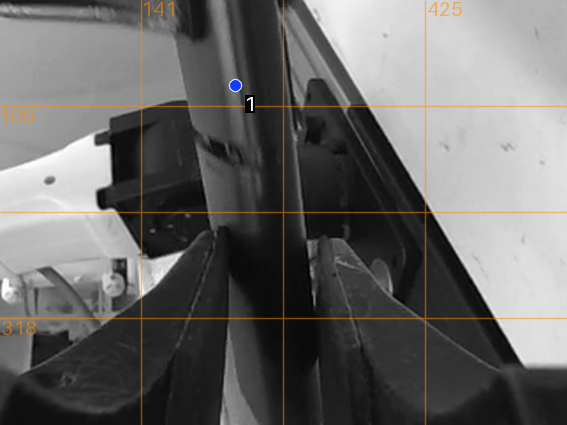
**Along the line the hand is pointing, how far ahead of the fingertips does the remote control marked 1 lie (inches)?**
0.3

